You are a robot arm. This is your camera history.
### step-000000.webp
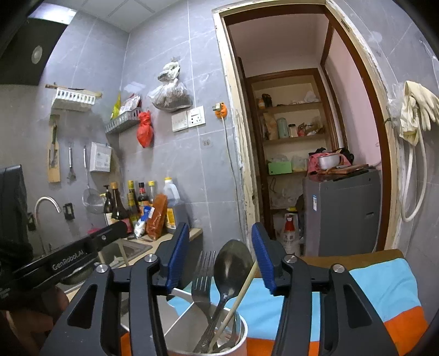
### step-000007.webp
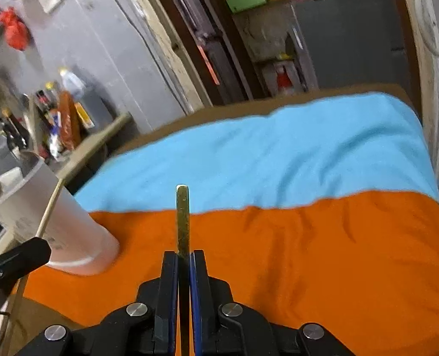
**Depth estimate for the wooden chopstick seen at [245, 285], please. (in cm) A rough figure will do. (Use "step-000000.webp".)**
~11 cm

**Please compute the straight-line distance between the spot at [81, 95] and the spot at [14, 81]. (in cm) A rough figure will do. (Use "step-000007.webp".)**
~49 cm

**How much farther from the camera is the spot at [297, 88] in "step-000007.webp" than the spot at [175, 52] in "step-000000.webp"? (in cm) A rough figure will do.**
80 cm

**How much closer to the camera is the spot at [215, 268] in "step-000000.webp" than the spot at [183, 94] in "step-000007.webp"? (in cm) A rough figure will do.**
62 cm

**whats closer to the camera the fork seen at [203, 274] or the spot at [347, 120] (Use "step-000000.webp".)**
The fork seen at [203, 274]

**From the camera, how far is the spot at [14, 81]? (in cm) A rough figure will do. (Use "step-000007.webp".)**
~81 cm

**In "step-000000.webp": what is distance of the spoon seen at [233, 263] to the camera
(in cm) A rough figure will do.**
~12 cm

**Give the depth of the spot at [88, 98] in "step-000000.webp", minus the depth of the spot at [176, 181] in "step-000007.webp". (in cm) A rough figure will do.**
27 cm

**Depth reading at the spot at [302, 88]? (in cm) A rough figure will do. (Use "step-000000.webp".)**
~163 cm

